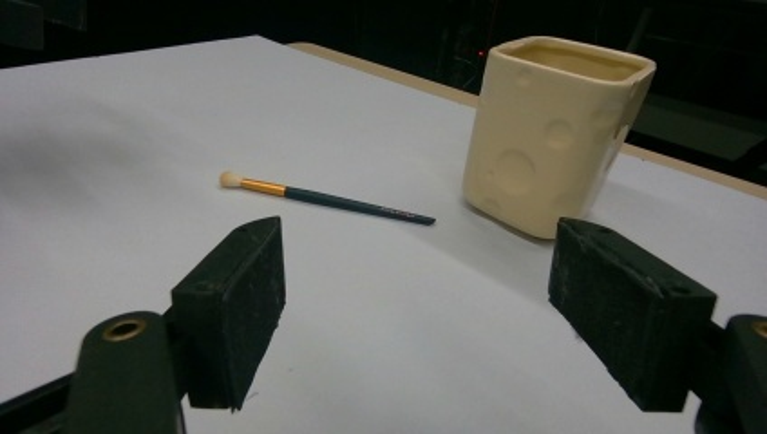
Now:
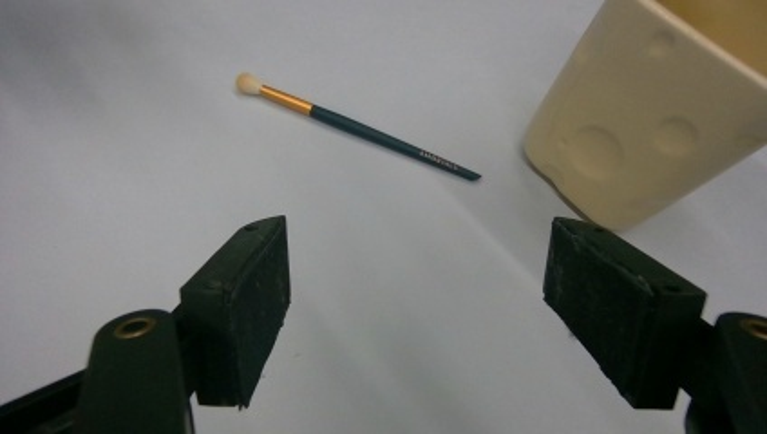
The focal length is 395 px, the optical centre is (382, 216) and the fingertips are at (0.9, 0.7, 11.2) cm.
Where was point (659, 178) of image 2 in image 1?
[562, 171]
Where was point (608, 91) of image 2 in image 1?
[506, 120]
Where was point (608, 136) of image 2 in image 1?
[518, 153]
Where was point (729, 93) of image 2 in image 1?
[575, 90]
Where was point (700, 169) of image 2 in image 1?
[585, 153]
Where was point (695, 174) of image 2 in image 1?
[584, 159]
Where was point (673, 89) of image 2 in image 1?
[543, 101]
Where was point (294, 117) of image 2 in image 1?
[271, 199]
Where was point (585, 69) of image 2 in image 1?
[487, 112]
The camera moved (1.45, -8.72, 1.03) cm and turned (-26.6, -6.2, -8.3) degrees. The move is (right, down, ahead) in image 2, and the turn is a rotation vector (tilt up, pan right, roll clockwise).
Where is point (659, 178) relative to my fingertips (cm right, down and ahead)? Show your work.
In image 1: (562, 171)
Lens distortion: small
With the camera's turn undone = (562, 171) rotated by (26.6, 6.2, 8.3) degrees = (676, -12)
Parallax in y = -12 - 178 = -190 px
Pixels from centre = -12 - 216 = -228 px
Depth = (focal length · move down - pixels from centre · move ahead) / parallax = (395 · (-8.72) - (-228) · 1.03) / (-190) = (-3444.4 - (-234.84)) / (-190) = -3209.56 / (-190) = 16.9 cm
Right of the camera = (x - centre x) · depth / focal length = (659 - 382) · 16.9 / 395 = 11.9 cm
Down from the camera = (y - centre y) · depth / focal length = (178 - 216) · 16.9 / 395 = -1.6 cm
From the fingertips = (right, down, depth) - fingertips = (11.9, -1.6, 16.9) - (0.9, 0.7, 11.2) = (11.0, -2.3, 5.7) cm
Between the fingers? no
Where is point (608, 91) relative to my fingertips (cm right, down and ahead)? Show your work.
In image 1: (506, 120)
Lens distortion: small
With the camera's turn undone = (506, 120) rotated by (26.6, 6.2, 8.3) degrees = (629, -98)
Parallax in y = -98 - 91 = -189 px
Pixels from centre = -98 - 216 = -314 px
Depth = (focal length · move down - pixels from centre · move ahead) / parallax = (395 · (-8.72) - (-314) · 1.03) / (-189) = (-3444.4 - (-323.42)) / (-189) = -3120.98 / (-189) = 16.5 cm
Right of the camera = (x - centre x) · depth / focal length = (608 - 382) · 16.5 / 395 = 9.4 cm
Down from the camera = (y - centre y) · depth / focal length = (91 - 216) · 16.5 / 395 = -5.2 cm
From the fingertips = (right, down, depth) - fingertips = (9.4, -5.2, 16.5) - (0.9, 0.7, 11.2) = (8.5, -5.9, 5.3) cm
Between the fingers? no
